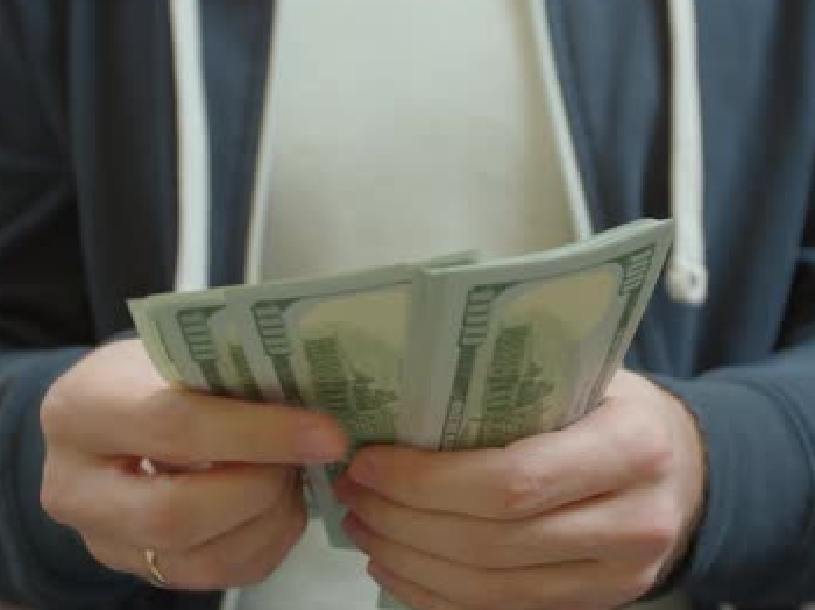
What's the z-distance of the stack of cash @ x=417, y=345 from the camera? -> 480 mm.
